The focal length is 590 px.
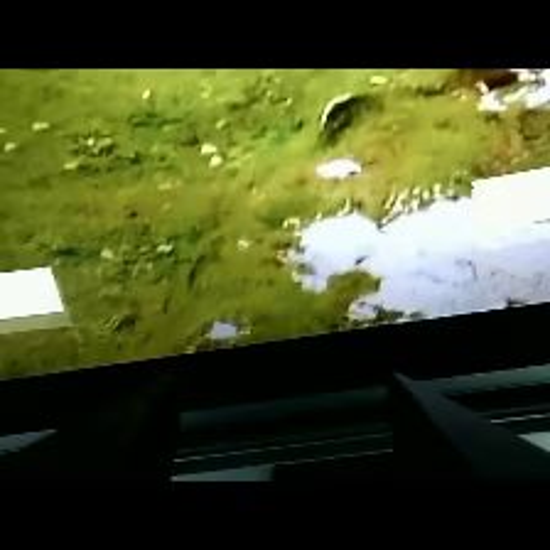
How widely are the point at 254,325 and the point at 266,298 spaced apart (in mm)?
19

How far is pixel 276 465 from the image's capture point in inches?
14.58

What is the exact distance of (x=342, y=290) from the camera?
12.70 inches

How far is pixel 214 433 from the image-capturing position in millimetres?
376

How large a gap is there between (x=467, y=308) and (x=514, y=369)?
0.05m

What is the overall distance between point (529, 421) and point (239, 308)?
0.18 meters

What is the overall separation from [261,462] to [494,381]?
0.15 metres

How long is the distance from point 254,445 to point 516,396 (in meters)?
0.16

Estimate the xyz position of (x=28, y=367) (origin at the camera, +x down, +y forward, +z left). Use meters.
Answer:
(0.049, 0.357, 0.139)

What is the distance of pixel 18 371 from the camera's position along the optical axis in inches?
14.12

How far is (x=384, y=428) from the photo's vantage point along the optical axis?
0.36 m

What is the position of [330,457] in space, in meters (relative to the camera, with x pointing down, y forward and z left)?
(0.106, 0.362, -0.044)

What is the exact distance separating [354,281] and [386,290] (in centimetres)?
1.8

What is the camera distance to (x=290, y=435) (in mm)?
366

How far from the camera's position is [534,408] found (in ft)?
1.12

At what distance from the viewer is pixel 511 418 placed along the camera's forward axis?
1.138ft

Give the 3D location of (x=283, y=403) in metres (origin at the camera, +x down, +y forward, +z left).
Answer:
(0.072, 0.362, -0.016)

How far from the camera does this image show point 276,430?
36.8 centimetres
